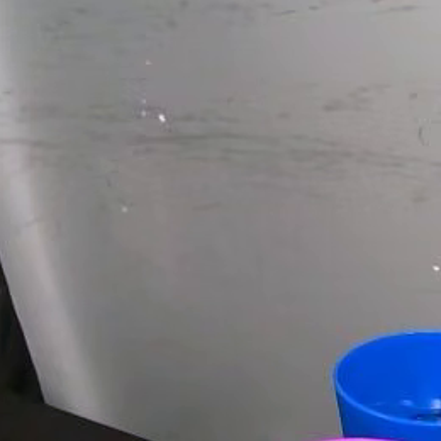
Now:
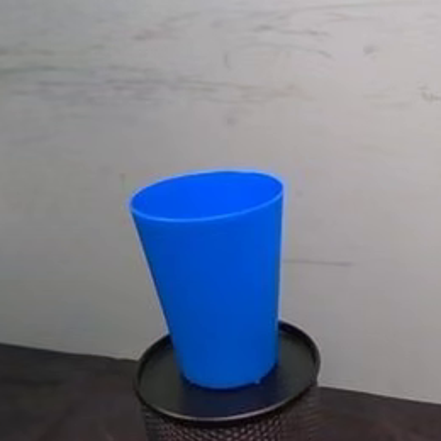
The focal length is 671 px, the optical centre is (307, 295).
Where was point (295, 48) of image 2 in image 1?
out of view
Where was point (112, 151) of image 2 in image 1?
[289, 223]
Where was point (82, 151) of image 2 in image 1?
[258, 221]
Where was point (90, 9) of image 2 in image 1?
[279, 77]
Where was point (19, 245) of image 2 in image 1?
[189, 308]
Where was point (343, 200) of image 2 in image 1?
out of view
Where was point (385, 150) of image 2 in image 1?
out of view
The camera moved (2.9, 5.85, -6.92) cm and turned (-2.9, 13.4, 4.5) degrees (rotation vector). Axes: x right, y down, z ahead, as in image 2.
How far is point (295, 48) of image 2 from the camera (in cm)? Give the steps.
In image 1: out of view, so can't triangulate
Estimated depth: about 64.1 cm
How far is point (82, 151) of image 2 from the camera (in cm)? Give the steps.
In image 1: (258, 221)
Lens distortion: small
With the camera's turn undone = (258, 221) rotated by (2.9, -13.4, -4.5) degrees = (86, 193)
Shift in y = 193 - 151 = 42 px
Pixels from centre = 193 - 295 = -102 px
Depth = (focal length * move down - pixels from centre * move ahead) / shift = (671 * 5.85 - (-102) * (-6.92)) / 42 = (3925.35 - 705.84) / 42 = 3219.51 / 42 = 76.7 cm
